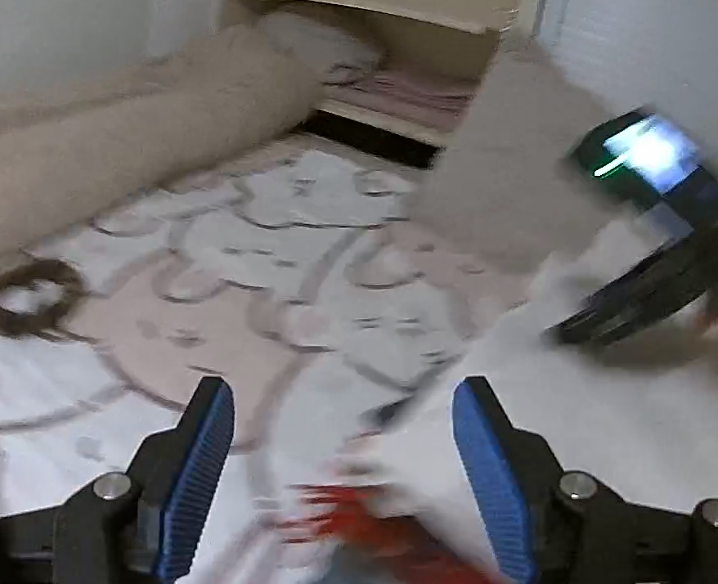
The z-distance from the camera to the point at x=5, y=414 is 421 millimeters.
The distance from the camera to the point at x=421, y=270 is 791 millimeters.
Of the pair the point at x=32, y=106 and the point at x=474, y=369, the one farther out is the point at x=32, y=106.
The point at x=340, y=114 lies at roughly 1158 millimeters from the camera.
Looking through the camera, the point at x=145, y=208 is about 804 millimeters away.
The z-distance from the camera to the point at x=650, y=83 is 788 millimeters.
